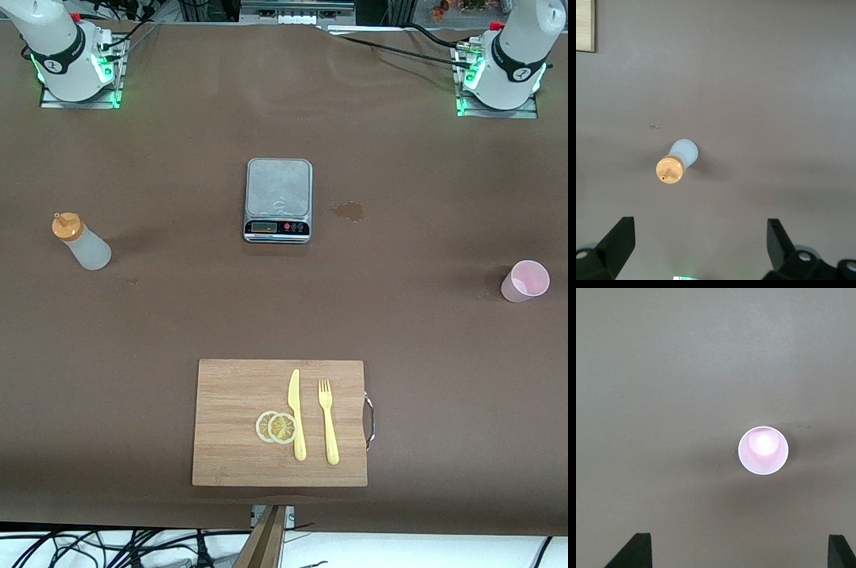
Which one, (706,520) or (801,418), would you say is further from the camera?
(706,520)

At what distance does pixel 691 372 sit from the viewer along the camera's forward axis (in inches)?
21.10

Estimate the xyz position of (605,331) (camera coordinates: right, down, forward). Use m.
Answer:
(-0.189, -0.167, 0.549)

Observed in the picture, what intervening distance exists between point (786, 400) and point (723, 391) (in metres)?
0.113

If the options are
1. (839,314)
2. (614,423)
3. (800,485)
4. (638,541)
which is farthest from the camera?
(614,423)

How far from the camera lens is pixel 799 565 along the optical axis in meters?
0.558

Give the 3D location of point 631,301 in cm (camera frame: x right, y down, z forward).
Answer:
(-14.2, -21.5, 53.4)

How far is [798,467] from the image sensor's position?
53.1 centimetres

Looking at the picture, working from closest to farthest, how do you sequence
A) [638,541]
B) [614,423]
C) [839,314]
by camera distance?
1. [638,541]
2. [839,314]
3. [614,423]

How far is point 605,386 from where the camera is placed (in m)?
0.564

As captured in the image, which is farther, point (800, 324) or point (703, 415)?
point (703, 415)

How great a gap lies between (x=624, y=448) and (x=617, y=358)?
0.160 m

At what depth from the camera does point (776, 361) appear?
509 millimetres

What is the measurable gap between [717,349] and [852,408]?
0.849 ft

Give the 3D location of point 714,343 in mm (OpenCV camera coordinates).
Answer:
(0, -146, 522)

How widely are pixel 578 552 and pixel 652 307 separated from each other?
48.4cm

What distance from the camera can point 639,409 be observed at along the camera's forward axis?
0.561 metres

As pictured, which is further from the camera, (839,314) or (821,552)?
(821,552)

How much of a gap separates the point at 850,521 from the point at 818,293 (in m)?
0.412

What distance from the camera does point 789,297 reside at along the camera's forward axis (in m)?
0.490

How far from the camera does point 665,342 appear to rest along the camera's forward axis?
0.535 meters

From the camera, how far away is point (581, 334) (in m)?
0.557

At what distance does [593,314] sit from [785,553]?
0.554 metres
